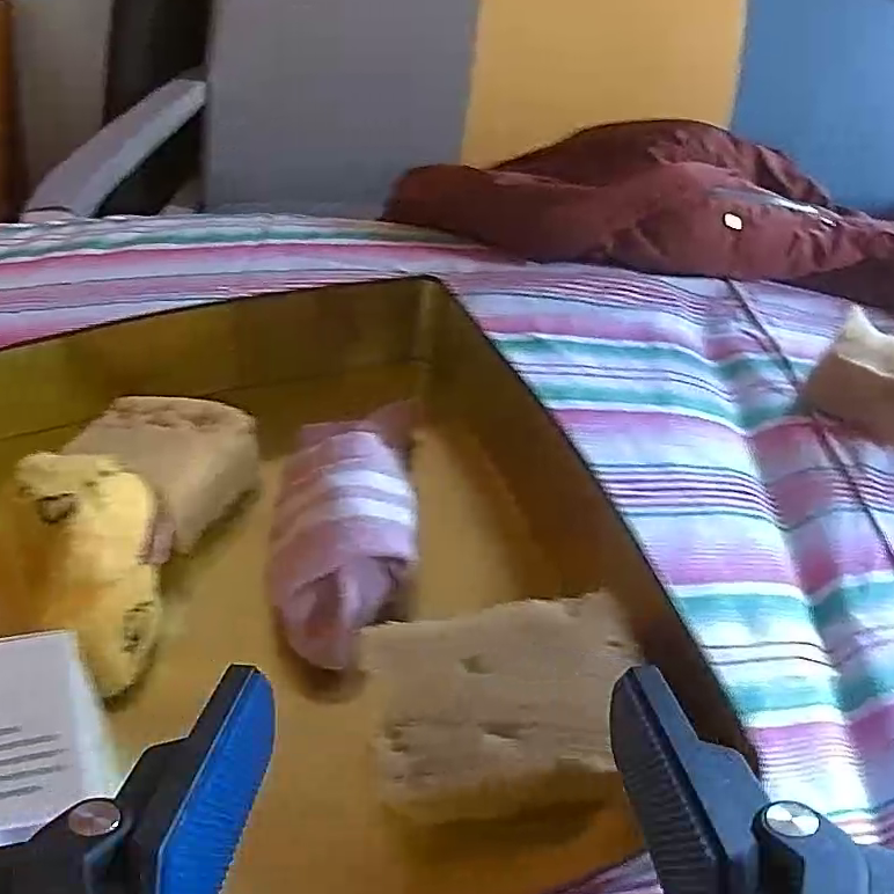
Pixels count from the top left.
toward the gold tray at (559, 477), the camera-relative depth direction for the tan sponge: farther
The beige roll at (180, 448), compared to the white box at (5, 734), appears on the right side in the image.
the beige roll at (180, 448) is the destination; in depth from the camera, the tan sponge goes farther
